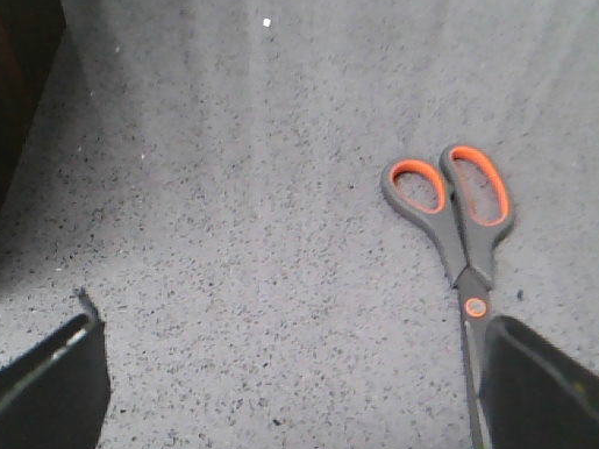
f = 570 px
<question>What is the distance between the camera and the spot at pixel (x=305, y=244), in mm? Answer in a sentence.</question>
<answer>Its depth is about 335 mm.</answer>
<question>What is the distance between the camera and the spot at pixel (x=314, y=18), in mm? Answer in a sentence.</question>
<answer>Its depth is about 463 mm.</answer>
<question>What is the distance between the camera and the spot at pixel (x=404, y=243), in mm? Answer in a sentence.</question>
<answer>Its depth is about 338 mm.</answer>
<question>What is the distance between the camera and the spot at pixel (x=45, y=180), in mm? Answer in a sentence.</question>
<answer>Its depth is about 354 mm.</answer>
